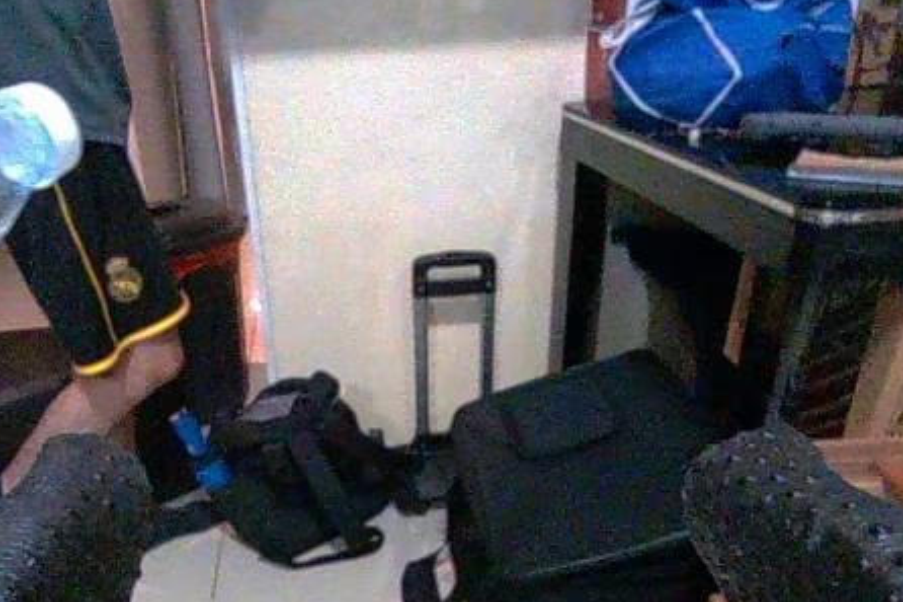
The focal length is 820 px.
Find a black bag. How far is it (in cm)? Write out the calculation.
Location: (312, 477)
Opposite edges: (251, 404), (363, 553)
Apparent span = √((363 - 251)² + (553 - 404)²) = 186 px
Actual span ≈ 29.3 cm
Depth = focal length × actual span / apparent span = 820 × 29.3 / 186 = 129.2 cm
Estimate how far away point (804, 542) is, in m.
0.08
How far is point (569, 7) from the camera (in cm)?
123.4
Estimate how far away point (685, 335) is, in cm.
113.8
